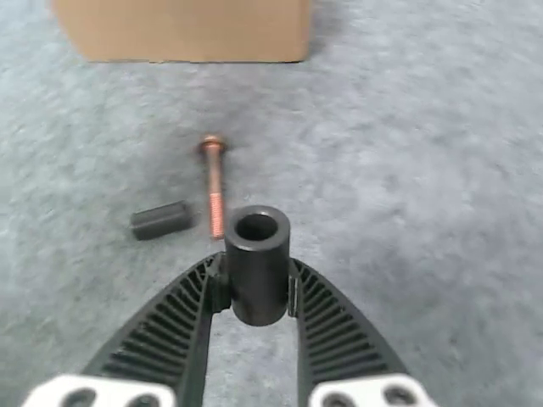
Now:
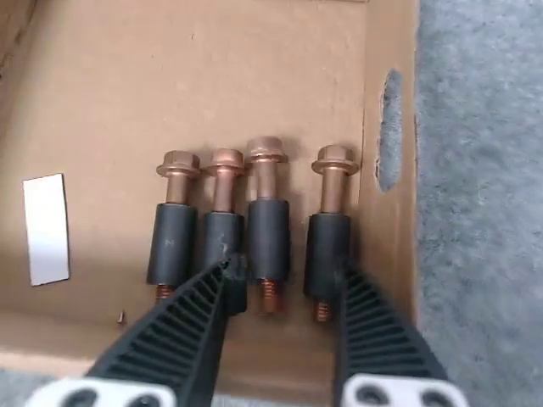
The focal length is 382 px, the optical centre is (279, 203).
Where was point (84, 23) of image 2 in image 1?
out of view
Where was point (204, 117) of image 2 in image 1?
out of view
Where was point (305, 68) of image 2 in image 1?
out of view
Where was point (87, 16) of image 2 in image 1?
out of view
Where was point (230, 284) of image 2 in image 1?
on the gripper
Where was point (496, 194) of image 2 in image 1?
[377, 0]
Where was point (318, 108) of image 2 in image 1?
out of view
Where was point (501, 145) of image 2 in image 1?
out of view
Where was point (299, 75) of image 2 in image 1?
out of view
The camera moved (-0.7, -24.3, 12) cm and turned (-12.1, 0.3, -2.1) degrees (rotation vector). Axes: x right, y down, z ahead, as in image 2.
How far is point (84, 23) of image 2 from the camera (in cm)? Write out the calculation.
In image 1: out of view, so can't triangulate
Estimated depth ~ 20.5 cm
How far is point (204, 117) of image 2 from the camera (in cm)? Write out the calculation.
In image 1: out of view, so can't triangulate
Estimated depth ~ 19.1 cm
